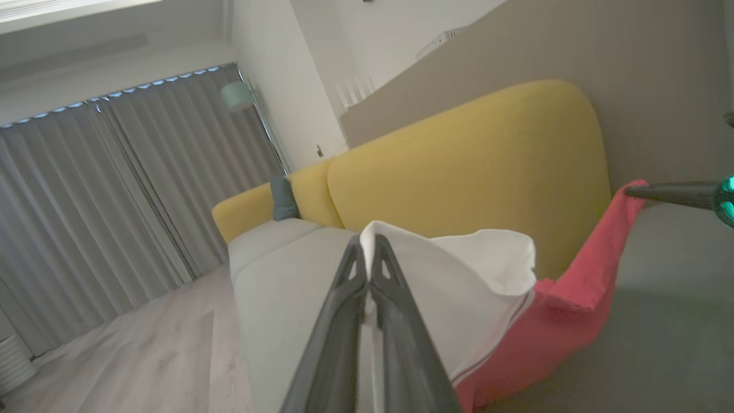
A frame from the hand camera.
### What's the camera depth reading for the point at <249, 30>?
Roughly 2.39 meters.

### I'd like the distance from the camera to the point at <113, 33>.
Roughly 2.34 meters.

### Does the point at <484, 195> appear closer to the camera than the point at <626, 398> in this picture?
No.

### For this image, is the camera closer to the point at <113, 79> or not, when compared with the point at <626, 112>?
No.

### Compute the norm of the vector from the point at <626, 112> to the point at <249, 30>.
Roughly 2.78 meters.

